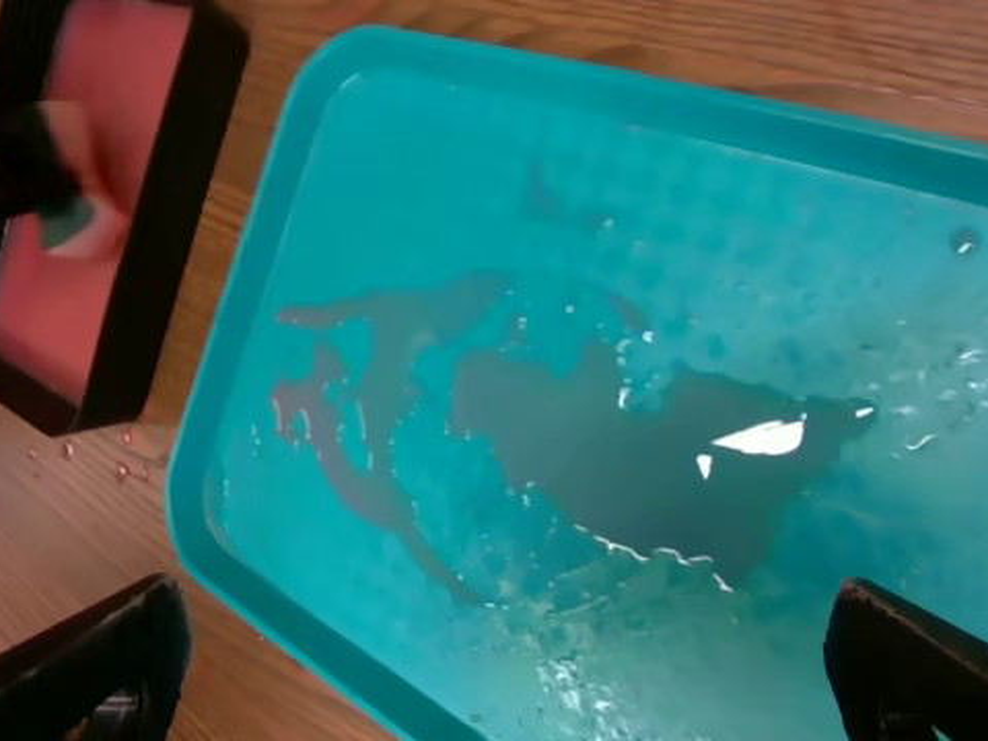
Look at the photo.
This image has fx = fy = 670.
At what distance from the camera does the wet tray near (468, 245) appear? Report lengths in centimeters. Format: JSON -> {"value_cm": 31.3}
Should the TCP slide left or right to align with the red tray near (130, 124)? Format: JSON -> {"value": "left"}
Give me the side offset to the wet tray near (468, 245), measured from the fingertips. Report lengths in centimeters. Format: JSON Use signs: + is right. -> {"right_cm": -1.9}
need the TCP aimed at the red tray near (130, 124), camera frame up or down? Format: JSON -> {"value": "up"}
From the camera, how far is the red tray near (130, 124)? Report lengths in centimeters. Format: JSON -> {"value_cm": 41.6}
